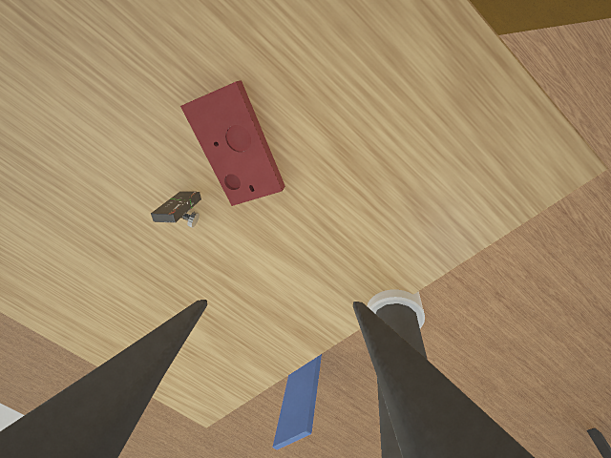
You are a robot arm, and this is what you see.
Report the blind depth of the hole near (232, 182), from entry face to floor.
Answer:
0.7cm
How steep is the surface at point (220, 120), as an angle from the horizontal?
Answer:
0°
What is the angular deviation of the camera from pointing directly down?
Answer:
31°
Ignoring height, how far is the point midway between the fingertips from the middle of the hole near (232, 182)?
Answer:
12.4cm
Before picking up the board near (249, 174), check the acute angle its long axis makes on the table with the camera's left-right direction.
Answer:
70°
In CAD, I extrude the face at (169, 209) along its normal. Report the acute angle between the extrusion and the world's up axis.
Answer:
89°
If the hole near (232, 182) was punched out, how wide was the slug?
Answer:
2.3cm
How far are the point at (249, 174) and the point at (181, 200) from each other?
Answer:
10.4cm
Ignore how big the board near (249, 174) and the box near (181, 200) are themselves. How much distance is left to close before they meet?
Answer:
4.7cm
